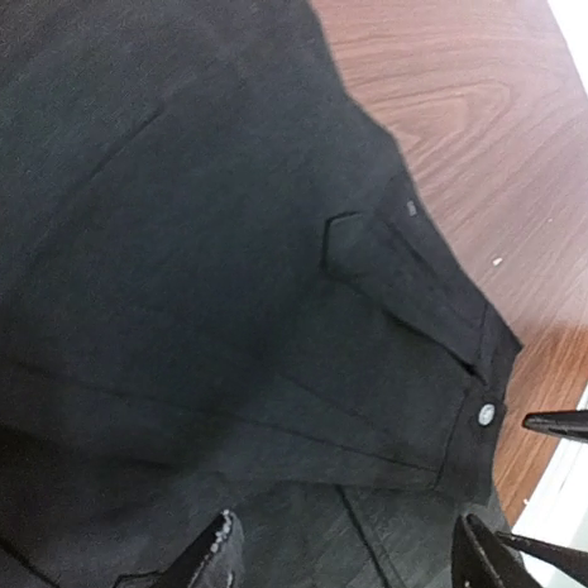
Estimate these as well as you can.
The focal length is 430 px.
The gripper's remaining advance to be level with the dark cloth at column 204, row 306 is 2.2 in.
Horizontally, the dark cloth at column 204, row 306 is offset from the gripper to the left.
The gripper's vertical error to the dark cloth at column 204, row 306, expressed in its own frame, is 1.4 in up.
